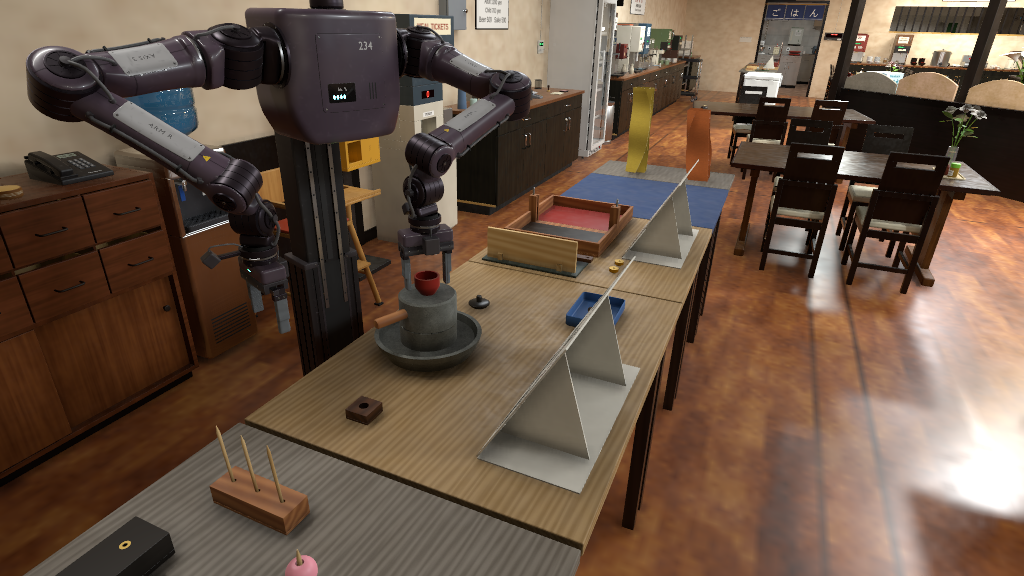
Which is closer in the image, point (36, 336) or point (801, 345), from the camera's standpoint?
point (36, 336)

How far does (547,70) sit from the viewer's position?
6.874 meters

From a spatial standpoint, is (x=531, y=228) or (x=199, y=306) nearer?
(x=531, y=228)

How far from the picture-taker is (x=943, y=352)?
3.010 m

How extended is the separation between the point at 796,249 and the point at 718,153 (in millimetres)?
3627

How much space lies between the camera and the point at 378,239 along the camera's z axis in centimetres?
434.7

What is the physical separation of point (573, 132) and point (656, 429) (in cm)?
461.3

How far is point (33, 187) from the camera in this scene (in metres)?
2.027

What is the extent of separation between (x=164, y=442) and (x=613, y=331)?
1957 millimetres

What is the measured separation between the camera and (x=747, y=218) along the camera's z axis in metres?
4.256

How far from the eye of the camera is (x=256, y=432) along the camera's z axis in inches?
41.79

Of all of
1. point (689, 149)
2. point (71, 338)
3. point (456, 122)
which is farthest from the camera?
point (689, 149)

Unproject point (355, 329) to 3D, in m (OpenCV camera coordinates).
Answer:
(-0.470, 0.125, 1.721)

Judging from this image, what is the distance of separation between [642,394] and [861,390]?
79.54 inches

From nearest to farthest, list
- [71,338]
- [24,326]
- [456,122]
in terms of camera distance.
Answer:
1. [456,122]
2. [24,326]
3. [71,338]

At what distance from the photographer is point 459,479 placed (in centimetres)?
96.5

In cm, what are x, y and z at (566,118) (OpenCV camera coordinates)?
(56.8, -176.8, 598.1)

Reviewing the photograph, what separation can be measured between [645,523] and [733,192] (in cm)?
464.9

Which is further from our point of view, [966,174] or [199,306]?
[966,174]

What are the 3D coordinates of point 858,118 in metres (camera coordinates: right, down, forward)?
(3.624, -1.773, 5.999)

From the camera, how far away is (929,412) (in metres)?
2.532

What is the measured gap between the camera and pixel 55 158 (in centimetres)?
208.1

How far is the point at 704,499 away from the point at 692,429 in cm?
39.3
